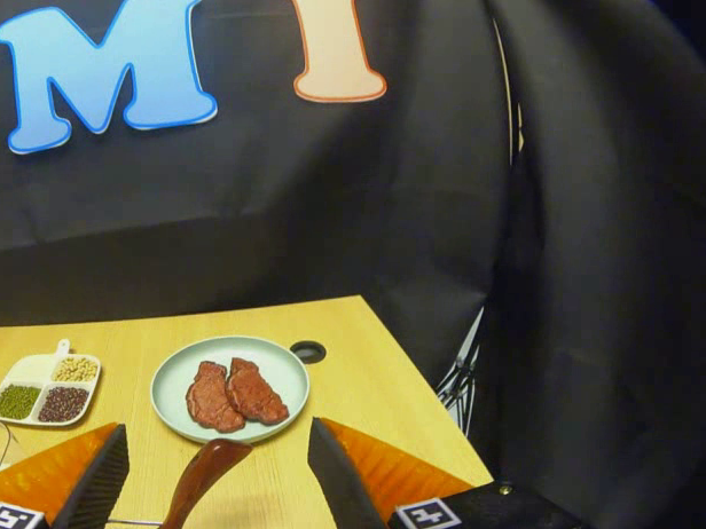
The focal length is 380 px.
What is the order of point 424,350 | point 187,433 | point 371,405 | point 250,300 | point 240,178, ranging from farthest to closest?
1. point 424,350
2. point 250,300
3. point 240,178
4. point 371,405
5. point 187,433

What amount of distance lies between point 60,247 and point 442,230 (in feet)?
2.319

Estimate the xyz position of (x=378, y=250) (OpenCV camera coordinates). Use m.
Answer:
(0.050, -0.030, 0.693)

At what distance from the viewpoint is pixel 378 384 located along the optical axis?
48.5cm

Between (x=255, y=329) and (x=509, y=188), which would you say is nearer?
(x=255, y=329)

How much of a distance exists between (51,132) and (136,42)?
0.719ft

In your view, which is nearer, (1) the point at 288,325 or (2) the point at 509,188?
(1) the point at 288,325

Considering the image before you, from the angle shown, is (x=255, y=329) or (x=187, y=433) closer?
(x=187, y=433)

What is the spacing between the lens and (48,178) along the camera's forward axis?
1.368ft

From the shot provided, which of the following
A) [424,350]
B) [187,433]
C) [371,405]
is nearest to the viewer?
[187,433]

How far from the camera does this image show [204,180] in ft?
1.738

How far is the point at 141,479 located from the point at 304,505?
0.583 ft

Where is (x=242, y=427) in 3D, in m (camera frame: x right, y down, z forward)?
(-0.114, 0.215, 0.373)

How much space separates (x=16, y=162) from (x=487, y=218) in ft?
2.910

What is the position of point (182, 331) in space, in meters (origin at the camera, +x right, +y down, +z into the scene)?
(-0.276, 0.129, 0.552)

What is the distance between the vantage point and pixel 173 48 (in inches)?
17.11

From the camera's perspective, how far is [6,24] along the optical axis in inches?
10.72

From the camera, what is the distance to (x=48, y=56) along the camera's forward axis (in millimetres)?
343

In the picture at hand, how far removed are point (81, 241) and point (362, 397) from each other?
516 millimetres

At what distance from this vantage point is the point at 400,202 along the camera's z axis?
67.4 centimetres

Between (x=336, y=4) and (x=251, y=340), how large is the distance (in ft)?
2.204

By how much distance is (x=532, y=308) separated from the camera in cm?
65.4

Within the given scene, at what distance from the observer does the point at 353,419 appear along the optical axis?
0.420 meters
